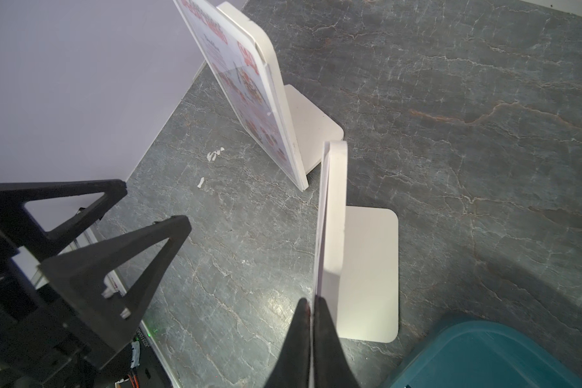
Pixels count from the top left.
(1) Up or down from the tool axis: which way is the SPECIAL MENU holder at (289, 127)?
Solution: You'd move up.
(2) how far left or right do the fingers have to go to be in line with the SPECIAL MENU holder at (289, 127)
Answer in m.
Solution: I'd say 0.020 m to the left.
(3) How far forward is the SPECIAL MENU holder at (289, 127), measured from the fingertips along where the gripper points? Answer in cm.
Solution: 13.9 cm more.
